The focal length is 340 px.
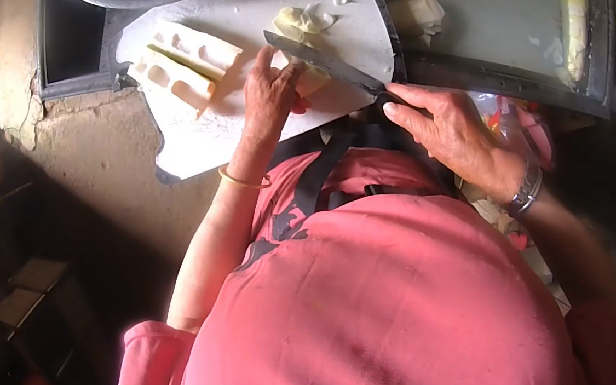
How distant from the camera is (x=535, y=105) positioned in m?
0.922

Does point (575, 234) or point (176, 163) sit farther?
point (176, 163)

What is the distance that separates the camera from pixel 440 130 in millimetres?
309

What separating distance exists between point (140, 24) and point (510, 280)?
55.3cm

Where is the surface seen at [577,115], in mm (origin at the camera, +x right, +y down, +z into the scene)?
(942, -278, 868)

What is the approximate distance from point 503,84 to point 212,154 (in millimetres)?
463

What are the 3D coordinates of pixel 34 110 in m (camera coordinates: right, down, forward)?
(-1.393, -0.439, 1.253)

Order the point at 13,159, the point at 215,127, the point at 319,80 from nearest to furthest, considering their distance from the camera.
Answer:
the point at 319,80
the point at 215,127
the point at 13,159

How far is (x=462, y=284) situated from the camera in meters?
0.166

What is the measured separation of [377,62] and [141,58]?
341 millimetres

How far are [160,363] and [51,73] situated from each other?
1.829 feet

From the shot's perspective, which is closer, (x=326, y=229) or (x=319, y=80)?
(x=326, y=229)

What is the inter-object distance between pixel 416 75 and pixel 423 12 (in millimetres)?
118

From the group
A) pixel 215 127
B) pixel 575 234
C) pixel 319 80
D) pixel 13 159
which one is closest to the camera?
pixel 575 234

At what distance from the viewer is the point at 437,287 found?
0.170 meters

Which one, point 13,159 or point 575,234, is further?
point 13,159

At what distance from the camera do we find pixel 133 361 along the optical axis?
0.225 meters

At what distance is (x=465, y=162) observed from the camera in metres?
0.297

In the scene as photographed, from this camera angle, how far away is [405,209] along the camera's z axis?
9.63 inches

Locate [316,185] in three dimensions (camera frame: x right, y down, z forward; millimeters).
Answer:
(8, -6, 316)

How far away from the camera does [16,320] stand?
1.058 meters

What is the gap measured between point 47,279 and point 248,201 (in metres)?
1.677

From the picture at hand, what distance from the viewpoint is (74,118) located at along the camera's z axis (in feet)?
4.148
